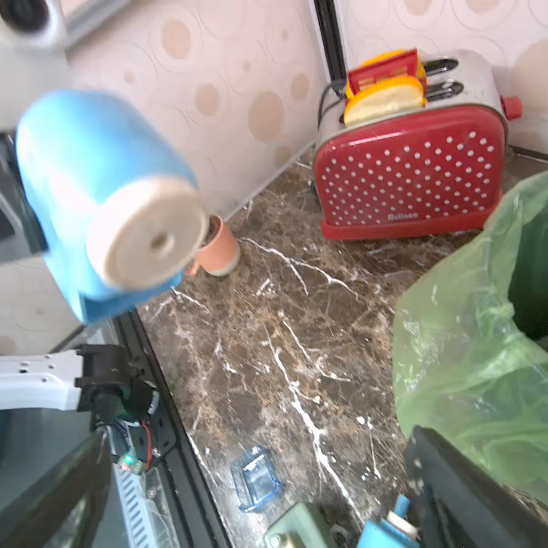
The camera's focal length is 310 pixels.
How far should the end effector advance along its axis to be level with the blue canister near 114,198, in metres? 0.039 metres
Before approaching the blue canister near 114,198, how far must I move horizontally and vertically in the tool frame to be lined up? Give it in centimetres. left: 5.0 centimetres, then up: 6.3 centimetres
